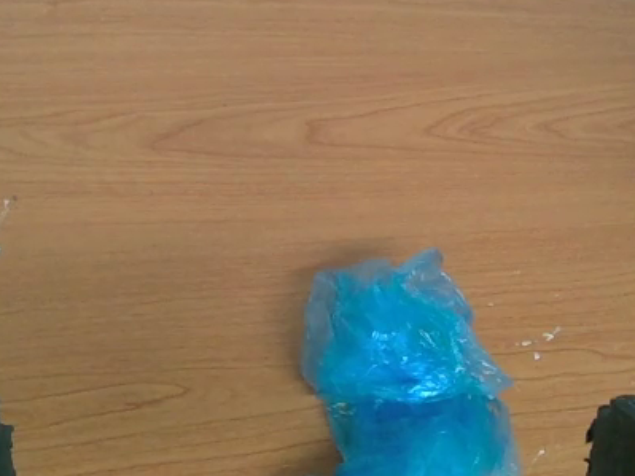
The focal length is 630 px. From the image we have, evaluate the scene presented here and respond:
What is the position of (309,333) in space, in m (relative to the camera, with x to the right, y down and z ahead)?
(-0.004, 0.048, 0.317)

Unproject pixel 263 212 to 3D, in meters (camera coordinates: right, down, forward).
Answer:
(-0.034, -0.016, 0.385)

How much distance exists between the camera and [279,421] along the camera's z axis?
315 mm

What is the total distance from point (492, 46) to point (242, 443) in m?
0.393

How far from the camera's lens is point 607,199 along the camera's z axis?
1.477 feet

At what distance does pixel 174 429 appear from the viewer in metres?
0.303

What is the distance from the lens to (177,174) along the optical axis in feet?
1.277

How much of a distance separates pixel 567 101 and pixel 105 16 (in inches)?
14.61

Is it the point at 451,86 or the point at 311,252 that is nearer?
the point at 311,252

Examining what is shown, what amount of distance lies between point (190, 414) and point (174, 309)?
2.30 inches

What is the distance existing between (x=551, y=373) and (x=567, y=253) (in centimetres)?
9.0

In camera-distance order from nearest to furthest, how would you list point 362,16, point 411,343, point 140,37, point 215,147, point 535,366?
point 411,343
point 535,366
point 215,147
point 140,37
point 362,16

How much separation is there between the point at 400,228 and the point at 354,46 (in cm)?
17.7

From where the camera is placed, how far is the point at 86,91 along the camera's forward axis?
1.358ft

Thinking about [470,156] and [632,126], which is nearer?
[470,156]

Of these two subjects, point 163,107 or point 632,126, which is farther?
point 632,126

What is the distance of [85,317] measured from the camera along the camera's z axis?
12.80 inches

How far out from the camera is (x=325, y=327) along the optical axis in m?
0.314

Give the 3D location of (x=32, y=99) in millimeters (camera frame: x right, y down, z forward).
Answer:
(-189, -92, 401)

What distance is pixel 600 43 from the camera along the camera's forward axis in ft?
1.851

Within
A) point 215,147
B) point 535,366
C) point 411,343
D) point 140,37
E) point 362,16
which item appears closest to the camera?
point 411,343

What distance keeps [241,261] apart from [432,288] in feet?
0.374

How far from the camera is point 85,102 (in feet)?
1.340
